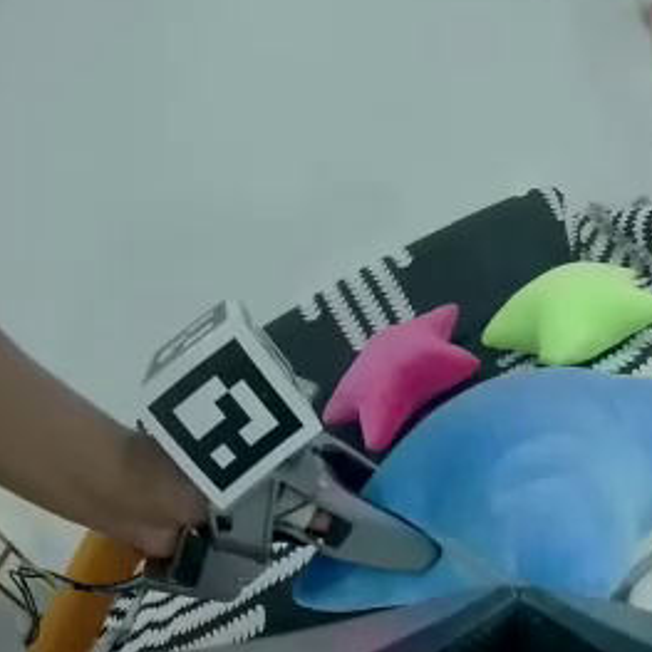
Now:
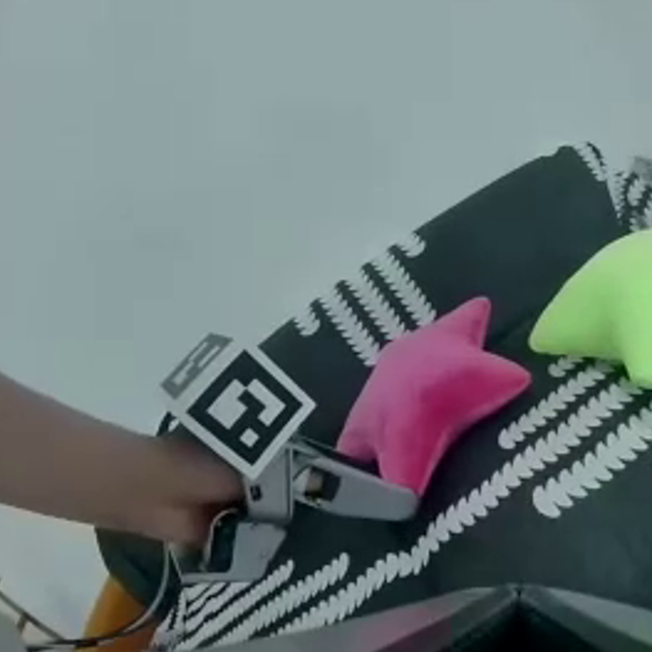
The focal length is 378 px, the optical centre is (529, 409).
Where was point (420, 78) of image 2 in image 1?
[421, 122]
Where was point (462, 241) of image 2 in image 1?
[442, 258]
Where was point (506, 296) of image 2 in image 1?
[472, 304]
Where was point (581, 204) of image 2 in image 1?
[539, 237]
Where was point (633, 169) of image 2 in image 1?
[587, 213]
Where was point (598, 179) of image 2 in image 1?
[558, 219]
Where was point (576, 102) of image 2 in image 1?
[548, 152]
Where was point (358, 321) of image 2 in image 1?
[352, 313]
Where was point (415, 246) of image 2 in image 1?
[404, 259]
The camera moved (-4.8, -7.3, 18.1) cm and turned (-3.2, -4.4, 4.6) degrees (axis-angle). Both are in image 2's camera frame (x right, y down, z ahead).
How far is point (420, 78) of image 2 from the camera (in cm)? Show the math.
Match in image 1: (421, 122)
Lens distortion: too large to triangulate
Estimated depth ~ 63.6 cm
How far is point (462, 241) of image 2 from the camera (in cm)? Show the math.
Match in image 1: (442, 258)
Lens distortion: too large to triangulate
Estimated depth ~ 74.6 cm
